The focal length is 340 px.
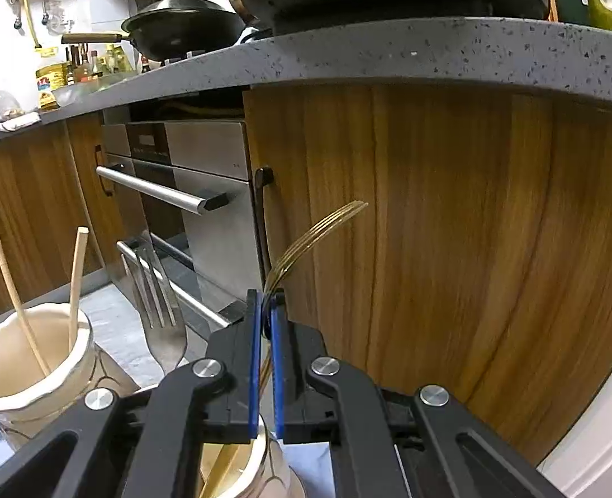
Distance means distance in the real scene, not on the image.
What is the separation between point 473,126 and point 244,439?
0.24 metres

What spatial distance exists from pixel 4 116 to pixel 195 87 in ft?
4.72

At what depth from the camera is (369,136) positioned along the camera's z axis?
282mm

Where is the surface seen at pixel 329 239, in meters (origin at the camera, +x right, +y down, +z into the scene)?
(0.025, -0.010, 0.366)

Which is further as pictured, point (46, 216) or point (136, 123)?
point (46, 216)

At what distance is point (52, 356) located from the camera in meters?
0.16

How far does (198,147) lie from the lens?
45.6cm

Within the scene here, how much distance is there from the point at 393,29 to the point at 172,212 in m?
0.51

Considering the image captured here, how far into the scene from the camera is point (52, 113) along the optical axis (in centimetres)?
89.9

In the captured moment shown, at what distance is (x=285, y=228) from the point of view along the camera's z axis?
1.323ft

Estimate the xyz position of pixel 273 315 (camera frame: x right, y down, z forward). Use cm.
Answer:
(-1.0, 2.1, 11.0)

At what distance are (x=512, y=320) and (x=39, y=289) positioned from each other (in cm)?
148.1

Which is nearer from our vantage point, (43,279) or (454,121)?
(454,121)

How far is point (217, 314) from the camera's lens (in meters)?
0.56

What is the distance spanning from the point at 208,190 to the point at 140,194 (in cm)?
29.6

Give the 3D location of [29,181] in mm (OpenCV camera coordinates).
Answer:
(-995, -225, 937)

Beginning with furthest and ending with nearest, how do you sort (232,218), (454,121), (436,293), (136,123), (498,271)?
(136,123)
(232,218)
(436,293)
(498,271)
(454,121)

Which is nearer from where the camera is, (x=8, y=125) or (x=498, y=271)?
(x=498, y=271)

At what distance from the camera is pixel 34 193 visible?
3.167 feet

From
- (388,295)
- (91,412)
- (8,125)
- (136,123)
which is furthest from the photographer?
(8,125)

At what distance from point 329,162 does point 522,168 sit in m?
0.18

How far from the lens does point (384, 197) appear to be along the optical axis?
11.80 inches

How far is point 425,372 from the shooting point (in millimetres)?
345
